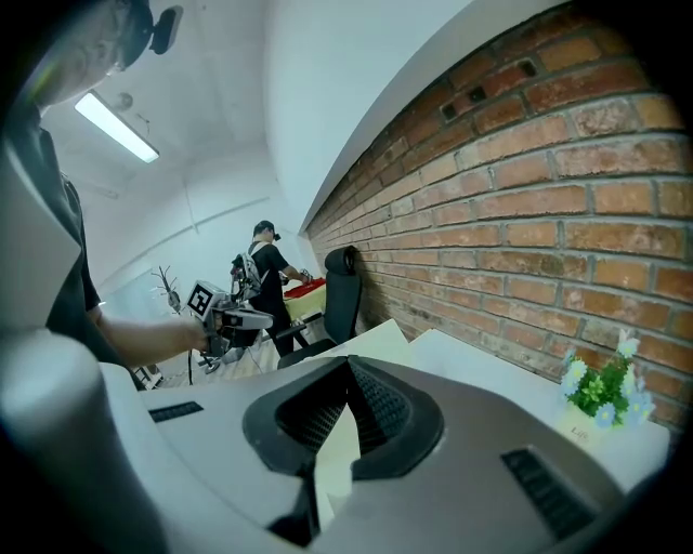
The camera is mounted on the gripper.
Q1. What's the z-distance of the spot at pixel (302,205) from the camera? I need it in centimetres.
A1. 126.1 cm

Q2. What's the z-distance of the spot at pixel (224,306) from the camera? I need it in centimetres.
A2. 30.0 cm

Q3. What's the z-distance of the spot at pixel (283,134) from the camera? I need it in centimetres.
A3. 105.1 cm

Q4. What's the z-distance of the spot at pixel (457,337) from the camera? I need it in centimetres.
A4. 47.2 cm

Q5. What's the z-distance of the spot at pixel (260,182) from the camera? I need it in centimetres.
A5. 217.9 cm

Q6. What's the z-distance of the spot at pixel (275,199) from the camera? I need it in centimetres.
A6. 228.2 cm

